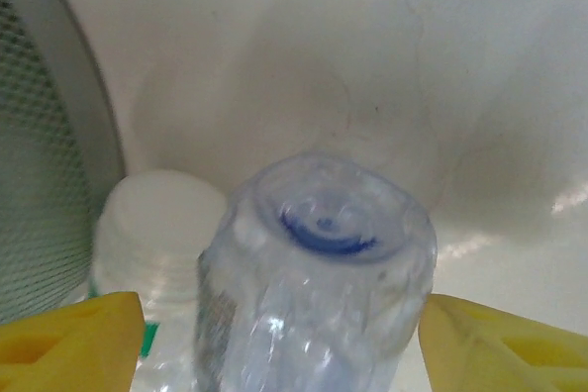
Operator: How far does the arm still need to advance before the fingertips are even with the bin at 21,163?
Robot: 2.4 cm
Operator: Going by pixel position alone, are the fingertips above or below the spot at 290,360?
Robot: above
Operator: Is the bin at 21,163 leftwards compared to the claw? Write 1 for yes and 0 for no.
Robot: 1
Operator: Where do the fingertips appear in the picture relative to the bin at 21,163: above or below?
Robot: below
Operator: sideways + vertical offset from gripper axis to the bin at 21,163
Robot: 7.0 cm to the left, then 2.8 cm up
